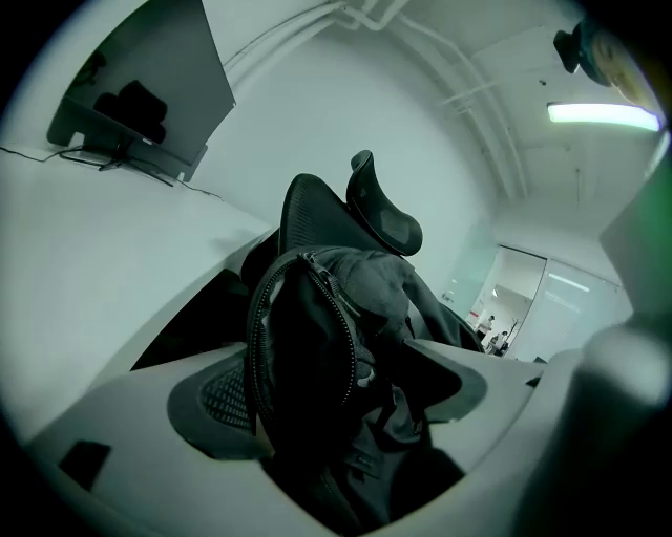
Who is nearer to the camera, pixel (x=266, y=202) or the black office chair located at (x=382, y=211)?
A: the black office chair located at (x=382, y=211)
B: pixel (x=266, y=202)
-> A
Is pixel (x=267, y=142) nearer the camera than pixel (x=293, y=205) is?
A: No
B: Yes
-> A
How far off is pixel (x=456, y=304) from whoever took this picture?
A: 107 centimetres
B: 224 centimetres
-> B
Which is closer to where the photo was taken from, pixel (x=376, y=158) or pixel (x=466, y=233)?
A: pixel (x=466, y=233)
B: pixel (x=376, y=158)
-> B
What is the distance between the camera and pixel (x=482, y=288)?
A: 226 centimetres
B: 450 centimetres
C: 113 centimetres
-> A
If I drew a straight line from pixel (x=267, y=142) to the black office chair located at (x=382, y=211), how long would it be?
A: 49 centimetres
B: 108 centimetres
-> B
